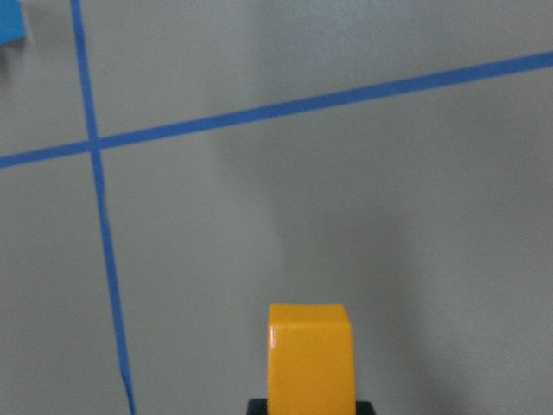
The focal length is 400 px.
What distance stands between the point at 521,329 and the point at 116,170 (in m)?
0.33

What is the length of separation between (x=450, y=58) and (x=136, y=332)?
0.33 meters

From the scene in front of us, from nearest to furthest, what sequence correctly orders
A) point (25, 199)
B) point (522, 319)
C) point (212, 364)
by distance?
point (522, 319)
point (212, 364)
point (25, 199)

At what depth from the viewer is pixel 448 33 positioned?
27.7 cm

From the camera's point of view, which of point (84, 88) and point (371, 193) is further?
point (84, 88)

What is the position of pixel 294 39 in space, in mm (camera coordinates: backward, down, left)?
(-301, -126, -13)

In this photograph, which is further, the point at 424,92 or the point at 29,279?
the point at 29,279

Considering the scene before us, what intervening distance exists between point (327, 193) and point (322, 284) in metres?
0.07

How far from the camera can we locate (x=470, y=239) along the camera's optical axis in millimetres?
281

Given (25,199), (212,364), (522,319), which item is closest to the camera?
(522,319)

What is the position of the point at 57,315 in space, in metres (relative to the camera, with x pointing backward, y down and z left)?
(-0.357, 0.097, 0.197)

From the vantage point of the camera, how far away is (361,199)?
0.971ft

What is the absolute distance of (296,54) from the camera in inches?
11.84

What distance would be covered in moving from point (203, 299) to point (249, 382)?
76 millimetres

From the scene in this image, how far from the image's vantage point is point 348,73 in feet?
0.96

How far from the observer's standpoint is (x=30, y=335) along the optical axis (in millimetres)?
364

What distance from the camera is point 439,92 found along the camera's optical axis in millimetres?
281

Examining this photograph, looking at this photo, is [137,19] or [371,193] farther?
[137,19]

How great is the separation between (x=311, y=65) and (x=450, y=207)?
0.14 meters

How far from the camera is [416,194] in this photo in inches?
11.31

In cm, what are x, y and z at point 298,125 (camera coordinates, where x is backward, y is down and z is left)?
(-30.3, -6.1, -1.6)

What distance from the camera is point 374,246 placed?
11.63 inches

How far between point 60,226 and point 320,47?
0.27m
